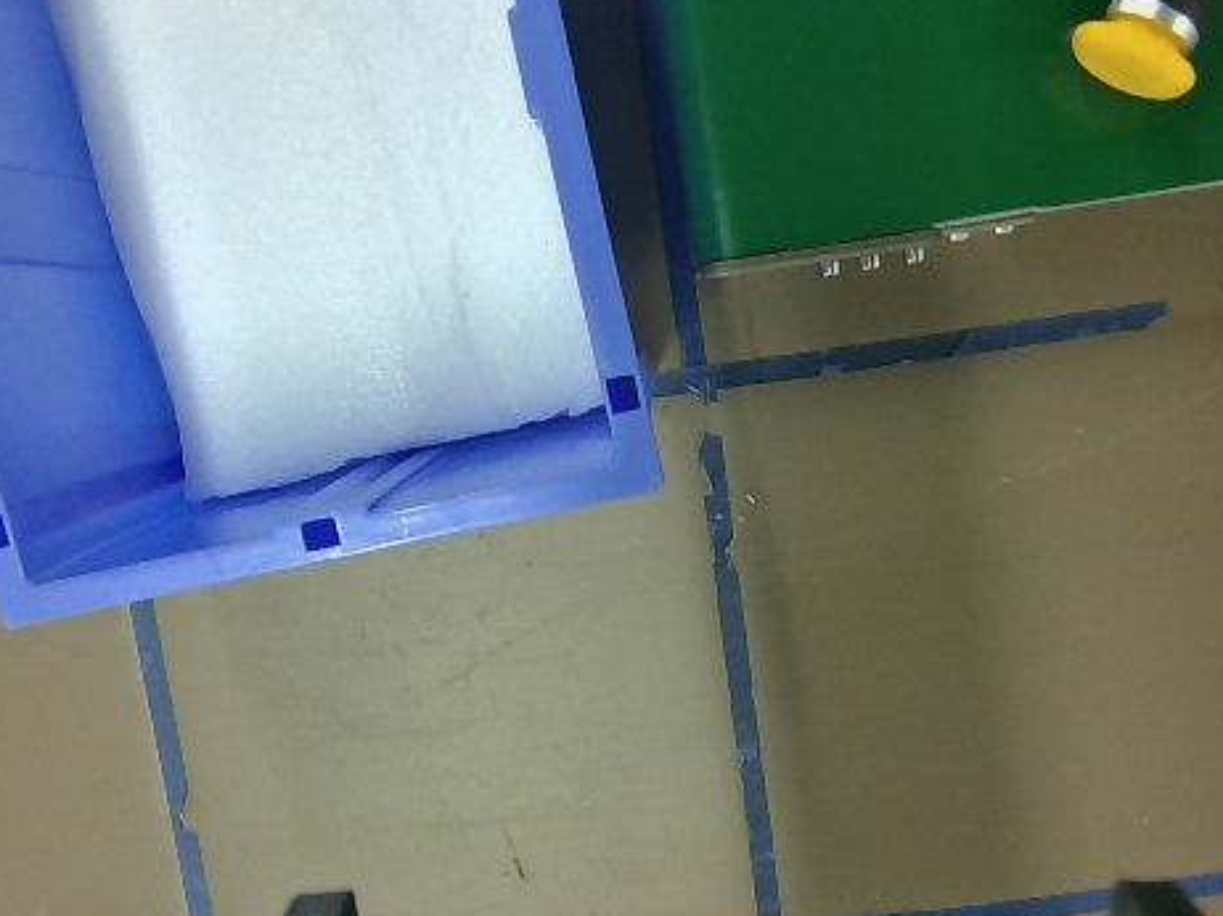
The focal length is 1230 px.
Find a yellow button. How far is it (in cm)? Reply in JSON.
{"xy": [1131, 54], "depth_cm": 37.6}
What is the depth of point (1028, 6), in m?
0.395
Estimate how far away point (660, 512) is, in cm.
49.6
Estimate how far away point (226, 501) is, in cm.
46.1
